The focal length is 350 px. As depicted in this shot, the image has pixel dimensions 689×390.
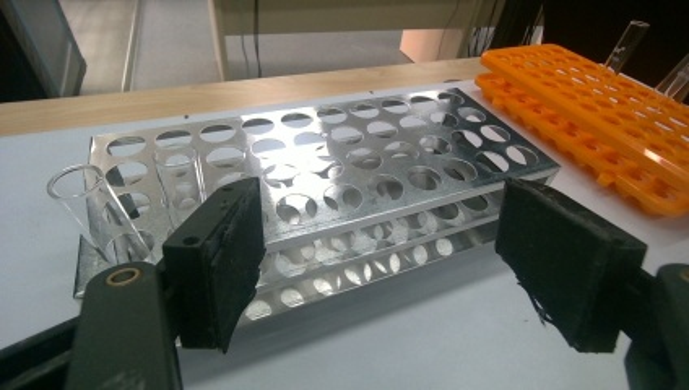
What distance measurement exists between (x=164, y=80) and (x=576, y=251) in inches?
80.72

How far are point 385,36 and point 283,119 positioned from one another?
2499mm

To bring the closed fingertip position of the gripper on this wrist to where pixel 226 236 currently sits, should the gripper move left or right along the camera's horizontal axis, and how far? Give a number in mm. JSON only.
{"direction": "left", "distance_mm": 34}

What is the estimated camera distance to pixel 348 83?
460mm

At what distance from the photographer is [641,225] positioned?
0.934 feet

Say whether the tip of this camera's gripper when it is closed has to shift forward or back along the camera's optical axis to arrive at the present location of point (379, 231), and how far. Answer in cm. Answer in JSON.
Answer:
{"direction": "forward", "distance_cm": 7.9}

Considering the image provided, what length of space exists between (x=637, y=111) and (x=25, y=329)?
1.595 ft

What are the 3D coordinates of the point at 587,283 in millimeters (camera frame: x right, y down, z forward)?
(48, 18, 70)

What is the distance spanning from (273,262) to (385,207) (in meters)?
0.060

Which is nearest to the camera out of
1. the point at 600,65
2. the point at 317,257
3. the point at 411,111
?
the point at 317,257

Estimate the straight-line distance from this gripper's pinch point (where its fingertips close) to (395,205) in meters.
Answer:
0.061

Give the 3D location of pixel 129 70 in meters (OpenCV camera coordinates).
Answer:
(-1.123, -0.651, 1.829)

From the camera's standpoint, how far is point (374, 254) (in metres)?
0.190

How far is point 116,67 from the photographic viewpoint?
6.061 ft

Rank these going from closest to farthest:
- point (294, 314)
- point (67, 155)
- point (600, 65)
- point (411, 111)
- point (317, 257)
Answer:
point (317, 257) → point (294, 314) → point (411, 111) → point (67, 155) → point (600, 65)

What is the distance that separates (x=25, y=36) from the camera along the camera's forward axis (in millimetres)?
1101

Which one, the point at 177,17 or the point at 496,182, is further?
the point at 177,17

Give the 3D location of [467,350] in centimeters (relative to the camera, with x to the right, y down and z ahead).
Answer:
(6.9, 8.7, 19.7)

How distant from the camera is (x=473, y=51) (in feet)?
5.764

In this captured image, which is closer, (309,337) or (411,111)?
(309,337)

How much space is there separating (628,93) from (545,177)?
239 mm

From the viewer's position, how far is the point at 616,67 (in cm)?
33.8

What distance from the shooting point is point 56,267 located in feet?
0.696

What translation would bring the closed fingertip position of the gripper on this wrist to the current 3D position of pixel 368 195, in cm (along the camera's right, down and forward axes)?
(0.2, -0.2, 6.2)

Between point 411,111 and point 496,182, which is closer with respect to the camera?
point 496,182

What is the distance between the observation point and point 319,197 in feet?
0.556
